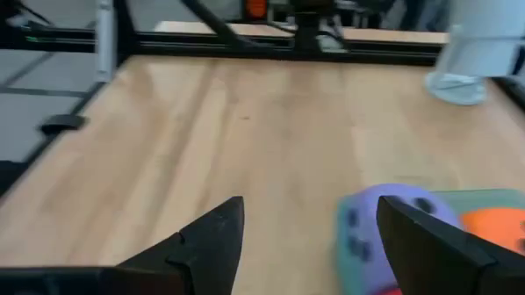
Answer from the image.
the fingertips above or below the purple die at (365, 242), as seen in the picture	above
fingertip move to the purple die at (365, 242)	right: 5.1 cm, then down: 7.6 cm, then forward: 8.1 cm
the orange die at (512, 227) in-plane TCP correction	right: 16.6 cm, then down: 6.8 cm
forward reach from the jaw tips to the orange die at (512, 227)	8.8 cm
